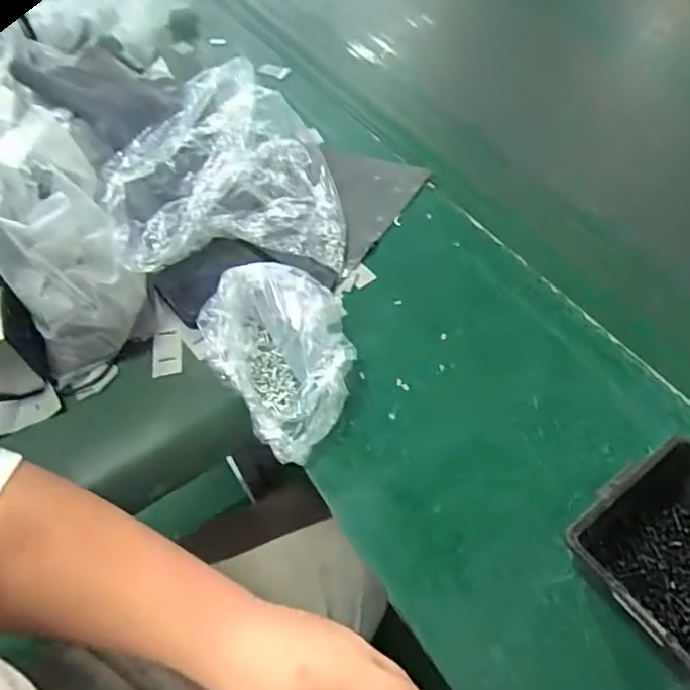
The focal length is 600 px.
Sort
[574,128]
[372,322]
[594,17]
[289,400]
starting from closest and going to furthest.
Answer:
[289,400] < [372,322] < [594,17] < [574,128]

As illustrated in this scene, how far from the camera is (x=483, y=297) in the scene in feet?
1.83

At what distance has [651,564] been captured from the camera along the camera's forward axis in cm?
40.5

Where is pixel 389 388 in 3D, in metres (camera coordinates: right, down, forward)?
(0.038, 0.037, 0.505)

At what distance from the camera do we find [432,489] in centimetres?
45.9

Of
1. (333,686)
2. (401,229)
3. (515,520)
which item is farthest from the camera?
(401,229)

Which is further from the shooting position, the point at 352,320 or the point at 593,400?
the point at 352,320

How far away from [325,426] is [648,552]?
245 mm

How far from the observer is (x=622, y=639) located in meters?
0.40

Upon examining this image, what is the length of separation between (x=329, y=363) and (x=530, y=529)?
0.645 feet

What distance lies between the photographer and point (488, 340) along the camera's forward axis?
0.54m

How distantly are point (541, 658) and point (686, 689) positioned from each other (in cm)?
8.6

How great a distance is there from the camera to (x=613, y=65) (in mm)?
1195

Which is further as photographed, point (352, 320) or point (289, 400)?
point (352, 320)

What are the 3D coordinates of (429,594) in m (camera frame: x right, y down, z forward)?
(0.059, 0.174, 0.414)

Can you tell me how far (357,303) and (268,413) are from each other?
0.474ft

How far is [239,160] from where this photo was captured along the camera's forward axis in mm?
520

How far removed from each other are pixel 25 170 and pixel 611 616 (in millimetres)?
551

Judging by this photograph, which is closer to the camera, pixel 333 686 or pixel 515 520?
pixel 333 686

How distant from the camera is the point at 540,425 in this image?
48.2 centimetres

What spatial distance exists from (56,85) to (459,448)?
517 mm

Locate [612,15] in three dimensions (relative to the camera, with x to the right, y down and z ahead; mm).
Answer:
(500, -614, 1110)

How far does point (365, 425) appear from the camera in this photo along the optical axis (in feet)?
1.61
